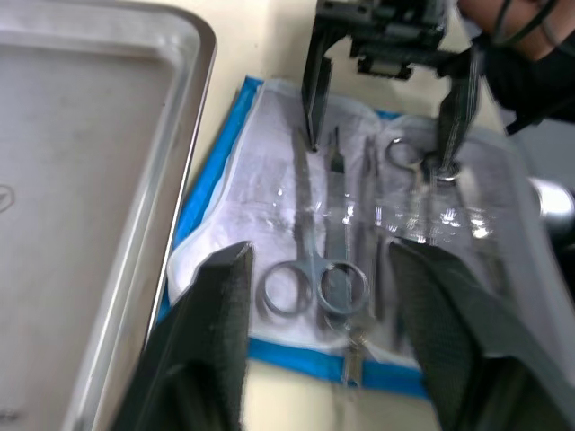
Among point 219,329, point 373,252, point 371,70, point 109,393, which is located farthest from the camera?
point 371,70

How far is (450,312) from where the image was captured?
2.55 inches

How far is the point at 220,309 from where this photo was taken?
66mm

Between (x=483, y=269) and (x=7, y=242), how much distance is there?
9.21 inches

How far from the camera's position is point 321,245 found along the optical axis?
0.168 meters

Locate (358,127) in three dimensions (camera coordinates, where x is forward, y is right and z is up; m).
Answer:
(0.221, 0.044, 0.055)

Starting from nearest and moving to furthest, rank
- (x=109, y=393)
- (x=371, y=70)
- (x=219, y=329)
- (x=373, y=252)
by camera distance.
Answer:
(x=219, y=329) → (x=109, y=393) → (x=373, y=252) → (x=371, y=70)

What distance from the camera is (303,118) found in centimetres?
21.4

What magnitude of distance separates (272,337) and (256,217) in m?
0.060

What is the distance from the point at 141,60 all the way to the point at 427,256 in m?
0.247

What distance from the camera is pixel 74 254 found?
164 mm

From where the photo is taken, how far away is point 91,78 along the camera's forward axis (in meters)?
0.236

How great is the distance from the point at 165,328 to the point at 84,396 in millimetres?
96

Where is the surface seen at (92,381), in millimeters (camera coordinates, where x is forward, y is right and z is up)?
(132, -74, -63)

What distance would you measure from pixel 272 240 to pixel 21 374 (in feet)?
0.374

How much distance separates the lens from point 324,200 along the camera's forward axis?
18.4 centimetres

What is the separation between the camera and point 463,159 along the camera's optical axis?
0.220m

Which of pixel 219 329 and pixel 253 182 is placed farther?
pixel 253 182

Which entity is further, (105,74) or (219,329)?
(105,74)

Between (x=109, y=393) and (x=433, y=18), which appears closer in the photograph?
(x=109, y=393)

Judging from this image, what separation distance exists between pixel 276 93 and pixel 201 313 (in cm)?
18.9

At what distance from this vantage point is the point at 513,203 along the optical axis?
0.671ft

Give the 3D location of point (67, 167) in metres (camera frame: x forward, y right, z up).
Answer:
(0.193, -0.122, 0.026)
